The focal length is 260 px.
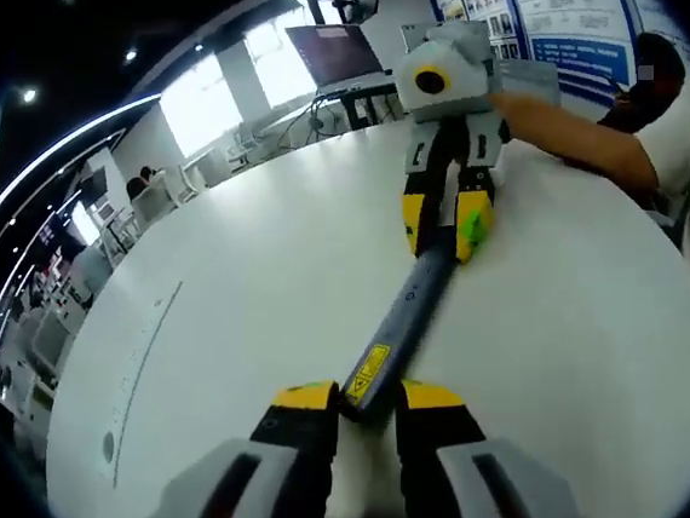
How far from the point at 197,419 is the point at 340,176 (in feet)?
1.124

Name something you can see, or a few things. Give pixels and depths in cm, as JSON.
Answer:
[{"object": "white table", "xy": [236, 292], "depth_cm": 23.3}, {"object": "long dark laser pointer", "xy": [406, 309], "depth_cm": 14.0}]

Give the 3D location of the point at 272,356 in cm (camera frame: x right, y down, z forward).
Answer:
(-5.0, 6.6, 16.1)

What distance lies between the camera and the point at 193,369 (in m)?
0.174

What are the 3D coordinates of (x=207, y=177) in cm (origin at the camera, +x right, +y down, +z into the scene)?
(-235.5, -140.5, 374.7)

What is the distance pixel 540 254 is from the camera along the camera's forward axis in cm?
14.6

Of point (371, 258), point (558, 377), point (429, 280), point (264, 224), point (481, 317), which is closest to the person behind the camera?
point (558, 377)

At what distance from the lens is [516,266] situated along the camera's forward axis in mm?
147

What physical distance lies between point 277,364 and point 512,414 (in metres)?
0.143

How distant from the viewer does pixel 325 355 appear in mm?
150

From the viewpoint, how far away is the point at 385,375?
4.57 inches

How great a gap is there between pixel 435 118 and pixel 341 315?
186mm

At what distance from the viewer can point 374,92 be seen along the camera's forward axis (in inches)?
21.02

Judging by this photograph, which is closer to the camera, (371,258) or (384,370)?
(384,370)

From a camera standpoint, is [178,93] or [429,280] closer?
[429,280]

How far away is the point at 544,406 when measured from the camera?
80 mm

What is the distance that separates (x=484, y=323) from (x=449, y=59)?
18.8 cm

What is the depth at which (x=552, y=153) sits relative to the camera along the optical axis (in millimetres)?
221
